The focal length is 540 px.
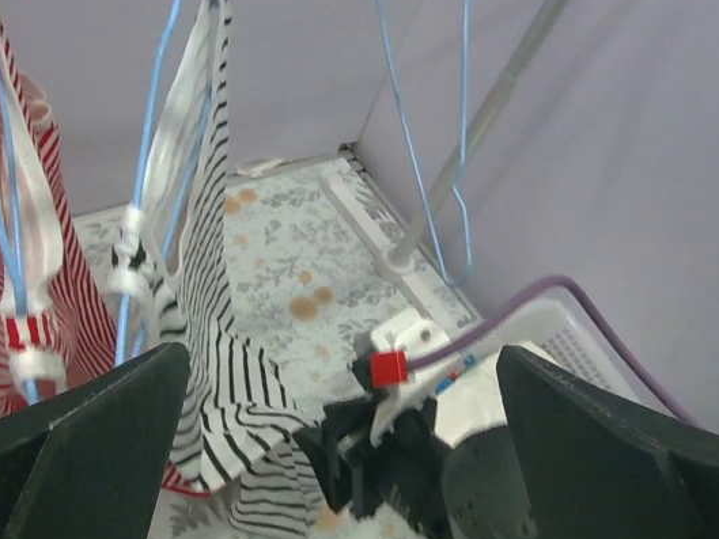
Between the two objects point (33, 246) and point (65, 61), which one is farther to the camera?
point (65, 61)

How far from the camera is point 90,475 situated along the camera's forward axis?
0.300 ft

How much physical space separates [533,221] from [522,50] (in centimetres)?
28.7

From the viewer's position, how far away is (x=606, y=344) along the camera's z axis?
29.23 inches

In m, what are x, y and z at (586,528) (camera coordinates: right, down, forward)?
(0.041, 0.047, 0.094)

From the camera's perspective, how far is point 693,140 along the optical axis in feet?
1.93

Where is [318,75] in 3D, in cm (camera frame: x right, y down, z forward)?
(-6.1, -29.1, 80.9)

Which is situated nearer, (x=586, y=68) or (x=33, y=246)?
(x=33, y=246)

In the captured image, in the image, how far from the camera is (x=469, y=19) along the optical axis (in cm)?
75.0

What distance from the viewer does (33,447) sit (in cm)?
7.5

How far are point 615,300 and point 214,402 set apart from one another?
0.54m

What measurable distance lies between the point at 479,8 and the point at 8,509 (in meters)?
0.80

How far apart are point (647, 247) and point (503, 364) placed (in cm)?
60.4

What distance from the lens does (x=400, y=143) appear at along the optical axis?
3.024 ft

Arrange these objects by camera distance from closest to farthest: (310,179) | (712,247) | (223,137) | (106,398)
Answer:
(106,398), (223,137), (712,247), (310,179)

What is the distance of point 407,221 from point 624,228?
1.240ft

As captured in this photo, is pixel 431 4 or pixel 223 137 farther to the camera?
pixel 431 4

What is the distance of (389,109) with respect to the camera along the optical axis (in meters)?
0.92

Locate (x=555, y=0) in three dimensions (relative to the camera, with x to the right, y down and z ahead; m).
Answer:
(0.190, -0.261, 0.529)

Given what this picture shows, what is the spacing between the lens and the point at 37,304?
28.8 cm

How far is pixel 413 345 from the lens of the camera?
0.31m

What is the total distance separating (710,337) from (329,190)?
1.857 feet

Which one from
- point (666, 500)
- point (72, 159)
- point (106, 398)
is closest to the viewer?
point (666, 500)
